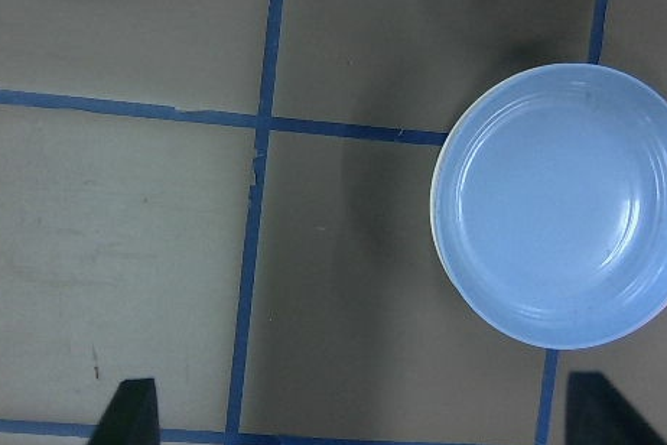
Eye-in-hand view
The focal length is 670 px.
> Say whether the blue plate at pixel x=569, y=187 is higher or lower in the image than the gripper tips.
higher
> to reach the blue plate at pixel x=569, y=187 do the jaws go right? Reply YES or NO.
YES
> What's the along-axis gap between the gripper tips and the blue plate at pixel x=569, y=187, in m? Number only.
0.349
